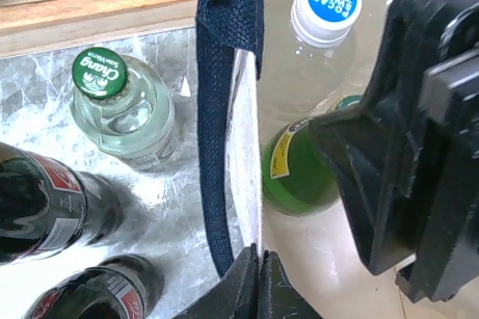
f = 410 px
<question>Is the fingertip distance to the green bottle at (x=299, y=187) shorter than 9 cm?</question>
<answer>no</answer>
